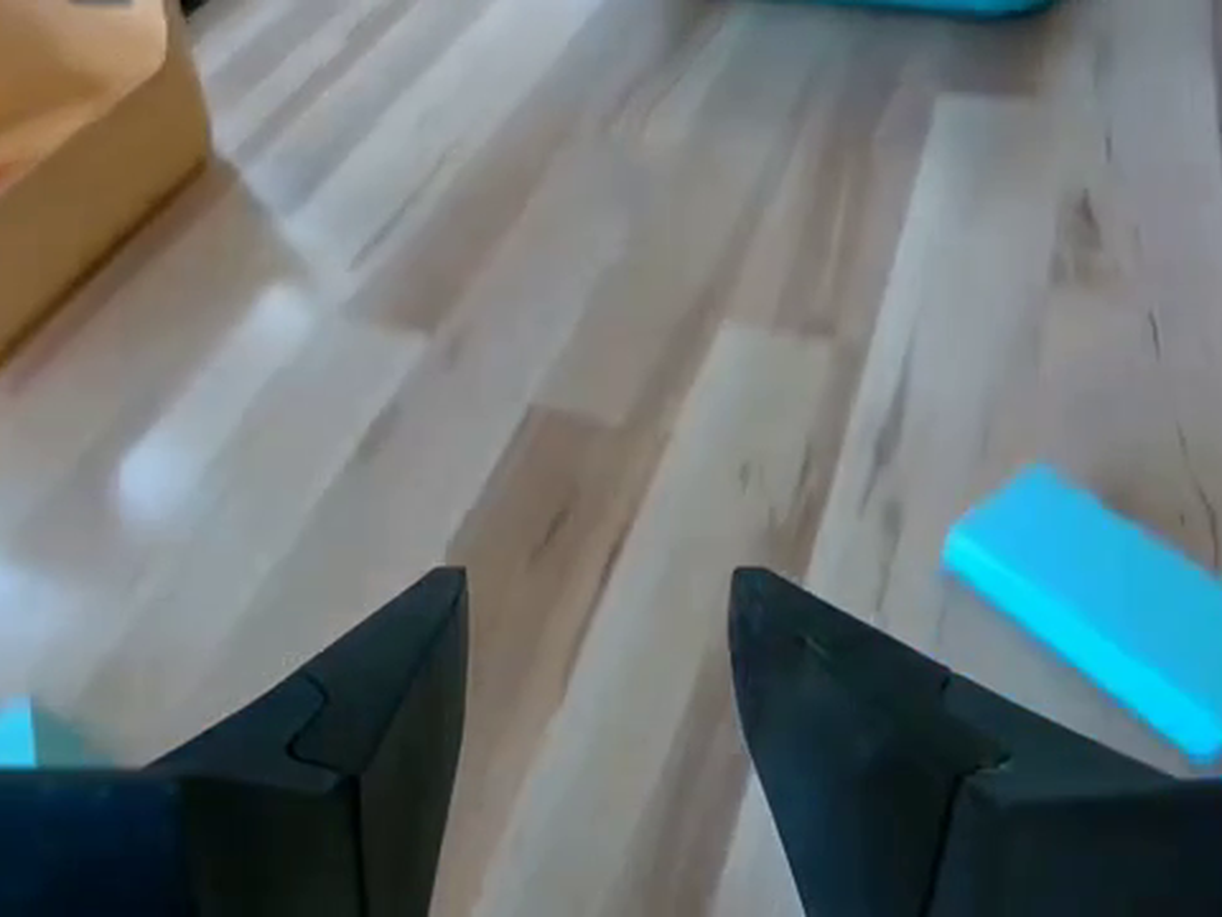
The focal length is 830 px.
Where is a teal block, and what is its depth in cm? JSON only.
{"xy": [1146, 622], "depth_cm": 16.3}
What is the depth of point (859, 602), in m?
0.192
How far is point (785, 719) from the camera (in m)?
0.089
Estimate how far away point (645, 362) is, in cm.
24.9
